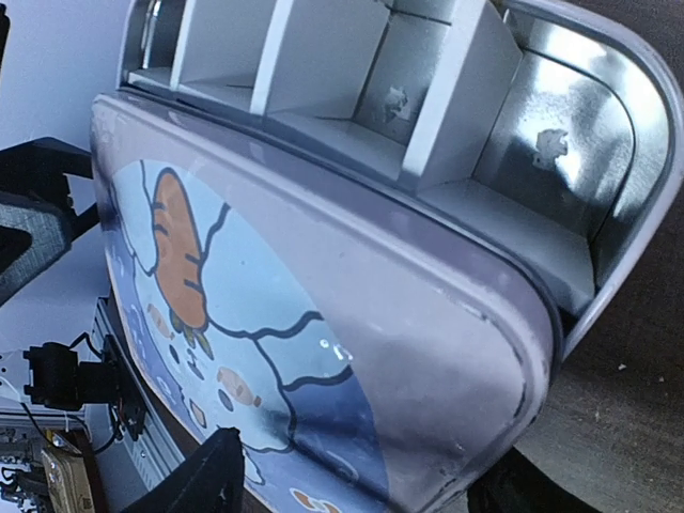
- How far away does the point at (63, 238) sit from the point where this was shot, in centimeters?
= 10.1
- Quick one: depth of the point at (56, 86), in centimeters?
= 41.2
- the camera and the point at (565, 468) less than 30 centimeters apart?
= Yes.
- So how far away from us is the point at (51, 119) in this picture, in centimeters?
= 42.7
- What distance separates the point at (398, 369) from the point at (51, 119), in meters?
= 0.660
